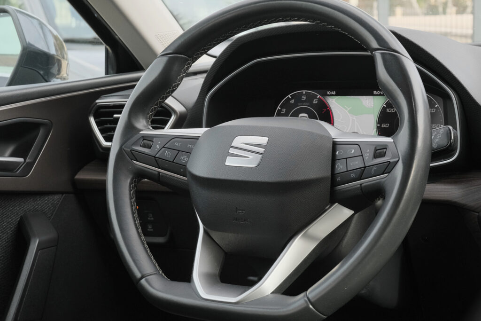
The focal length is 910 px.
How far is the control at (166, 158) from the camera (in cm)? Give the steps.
Edge pixels: (124, 148), (186, 167)
Physical size ≈ 7.2 cm
Size in pixels = √((186 − 124)² + (167 − 148)²) = 65 px
Depth = focal length × physical size / size in pixels = 910 × 7.2 / 65 = 100.8 cm
